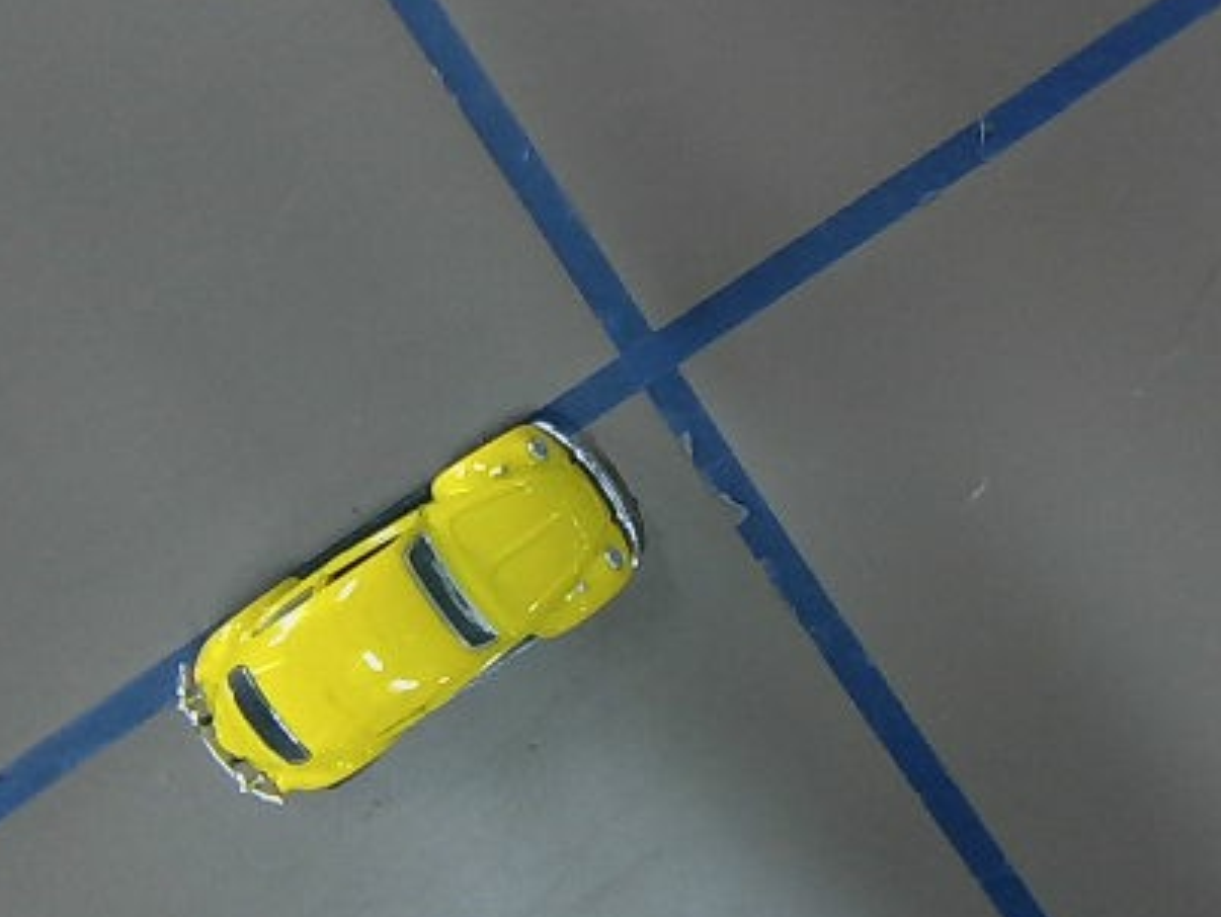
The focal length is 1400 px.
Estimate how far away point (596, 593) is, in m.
0.324
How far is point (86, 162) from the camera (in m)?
0.322
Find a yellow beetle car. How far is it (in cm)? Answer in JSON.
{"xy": [517, 545], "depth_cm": 31.4}
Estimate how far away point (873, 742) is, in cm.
34.9
